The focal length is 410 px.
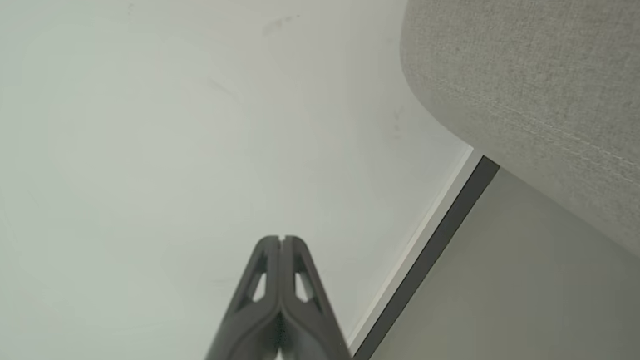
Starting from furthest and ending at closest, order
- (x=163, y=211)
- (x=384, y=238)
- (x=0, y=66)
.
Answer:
(x=384, y=238)
(x=163, y=211)
(x=0, y=66)

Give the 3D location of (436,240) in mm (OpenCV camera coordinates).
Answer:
(207, 110, 743)

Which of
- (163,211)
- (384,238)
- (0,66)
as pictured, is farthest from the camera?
(384,238)

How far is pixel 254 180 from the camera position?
636 millimetres

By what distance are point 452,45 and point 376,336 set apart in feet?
2.097

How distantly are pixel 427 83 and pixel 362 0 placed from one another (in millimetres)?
236

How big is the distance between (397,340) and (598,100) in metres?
0.711

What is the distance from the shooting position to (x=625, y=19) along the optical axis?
19.3 centimetres

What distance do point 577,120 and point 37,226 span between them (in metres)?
0.697

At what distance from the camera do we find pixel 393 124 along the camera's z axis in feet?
2.123

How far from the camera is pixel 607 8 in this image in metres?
0.203

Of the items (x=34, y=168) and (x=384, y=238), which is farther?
(x=384, y=238)

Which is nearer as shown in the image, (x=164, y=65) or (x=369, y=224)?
(x=164, y=65)

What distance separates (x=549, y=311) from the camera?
552 millimetres

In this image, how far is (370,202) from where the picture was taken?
694mm

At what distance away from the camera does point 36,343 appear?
677 mm

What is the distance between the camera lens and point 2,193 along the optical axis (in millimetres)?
565

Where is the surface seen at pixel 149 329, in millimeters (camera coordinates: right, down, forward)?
(-323, 280, 710)

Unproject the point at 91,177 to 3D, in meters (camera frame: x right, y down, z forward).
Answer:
(-0.347, -0.005, 0.584)

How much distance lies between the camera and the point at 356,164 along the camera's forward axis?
66.1cm

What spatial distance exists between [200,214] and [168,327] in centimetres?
25.1

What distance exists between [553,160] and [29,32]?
0.592 metres
